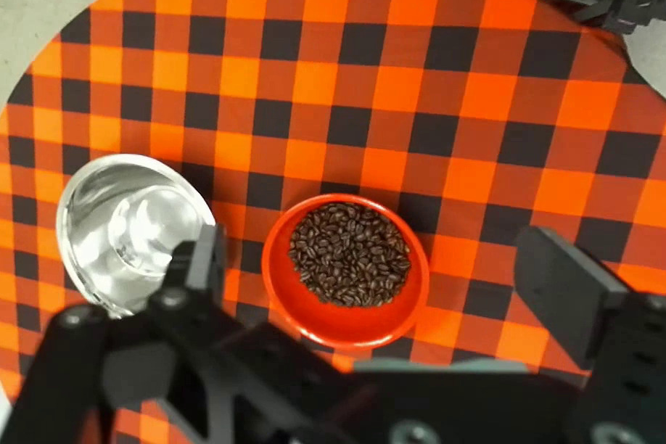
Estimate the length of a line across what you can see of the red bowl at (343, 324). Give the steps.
Actual span ~ 16.7 cm
Opposite edges: (265, 247), (426, 298)
Span in the image = sqrt((426 - 265)**2 + (298 - 247)**2) = 169 px
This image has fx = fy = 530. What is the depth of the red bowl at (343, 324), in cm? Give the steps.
Depth = focal length * actual span / span in the image = 530 * 16.7 / 169 = 52.4 cm
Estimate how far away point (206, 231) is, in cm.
14.8
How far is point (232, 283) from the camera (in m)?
0.642
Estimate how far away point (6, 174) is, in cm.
72.0
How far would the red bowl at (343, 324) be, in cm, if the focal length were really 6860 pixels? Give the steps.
Depth = focal length * actual span / span in the image = 6860 * 16.7 / 169 = 677.9 cm
